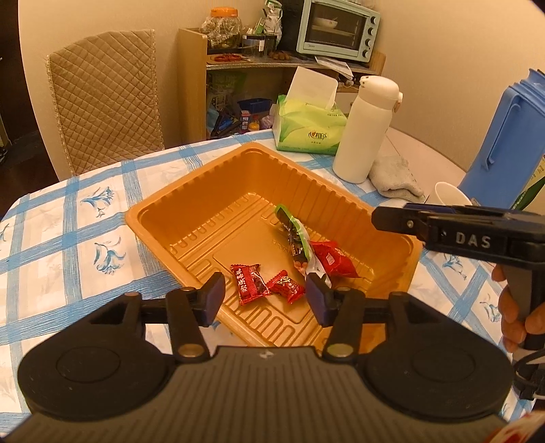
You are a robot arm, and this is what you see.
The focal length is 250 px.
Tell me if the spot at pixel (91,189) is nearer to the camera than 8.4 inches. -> no
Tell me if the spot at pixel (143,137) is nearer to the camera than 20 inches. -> no
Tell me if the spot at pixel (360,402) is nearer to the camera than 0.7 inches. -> no
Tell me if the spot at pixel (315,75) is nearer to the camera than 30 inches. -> yes
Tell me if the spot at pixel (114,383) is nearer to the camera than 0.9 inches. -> no
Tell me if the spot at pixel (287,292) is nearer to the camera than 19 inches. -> yes
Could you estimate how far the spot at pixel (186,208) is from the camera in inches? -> 11.9 inches
